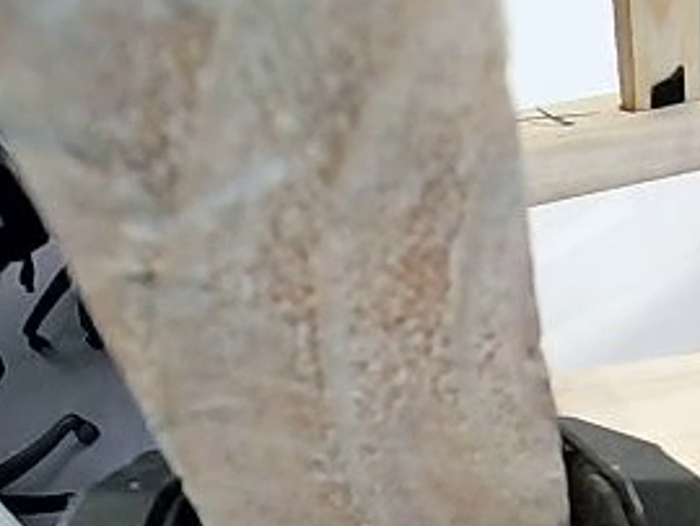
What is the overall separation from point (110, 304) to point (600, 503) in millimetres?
46

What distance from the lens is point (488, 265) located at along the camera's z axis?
64mm

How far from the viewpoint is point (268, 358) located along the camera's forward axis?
2.46 inches

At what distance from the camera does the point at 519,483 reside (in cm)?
6.9

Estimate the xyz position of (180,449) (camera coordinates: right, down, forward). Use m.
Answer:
(-0.014, 0.015, 0.064)

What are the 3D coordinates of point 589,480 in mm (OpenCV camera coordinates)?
(23, 20, 72)

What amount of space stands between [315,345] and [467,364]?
0.013 meters

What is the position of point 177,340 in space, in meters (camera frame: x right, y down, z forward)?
(-0.013, 0.006, 0.061)

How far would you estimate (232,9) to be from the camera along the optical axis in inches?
2.33

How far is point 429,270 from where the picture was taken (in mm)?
63

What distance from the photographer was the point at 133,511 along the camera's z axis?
6.7cm

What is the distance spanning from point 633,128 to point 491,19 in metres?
0.199

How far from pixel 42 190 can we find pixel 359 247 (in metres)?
0.023

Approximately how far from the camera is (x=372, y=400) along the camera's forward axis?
6.4 centimetres

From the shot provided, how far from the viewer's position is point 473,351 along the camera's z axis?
65 mm

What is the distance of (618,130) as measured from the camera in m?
0.245
